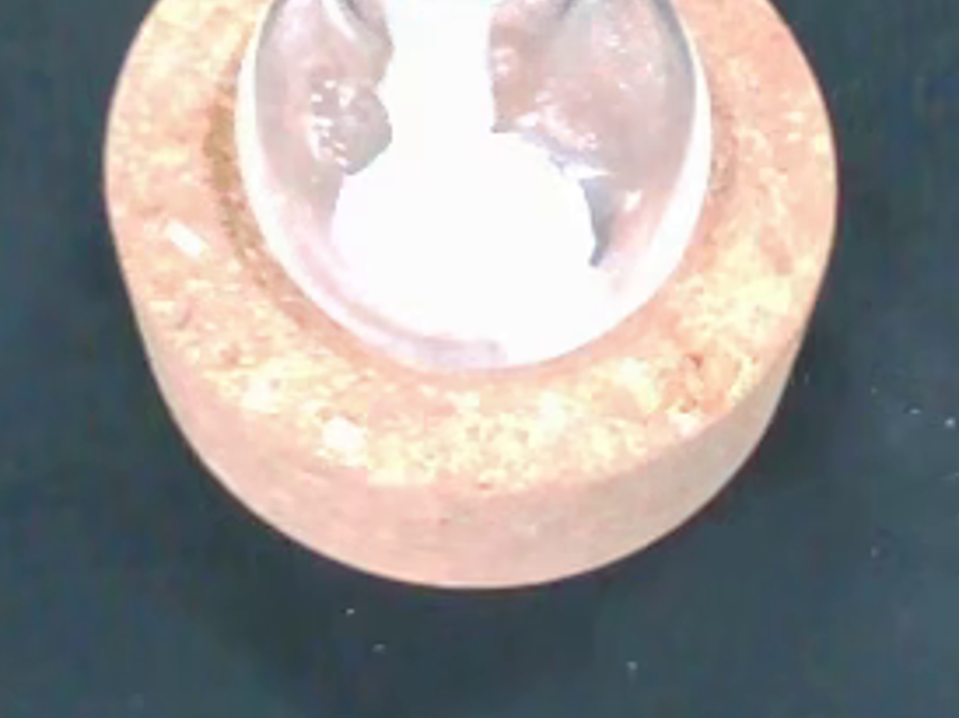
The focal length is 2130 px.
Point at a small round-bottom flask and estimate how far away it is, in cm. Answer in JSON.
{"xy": [474, 99], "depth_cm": 20.8}
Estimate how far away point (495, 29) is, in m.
0.202
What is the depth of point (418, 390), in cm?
22.1
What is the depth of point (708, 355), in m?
0.227
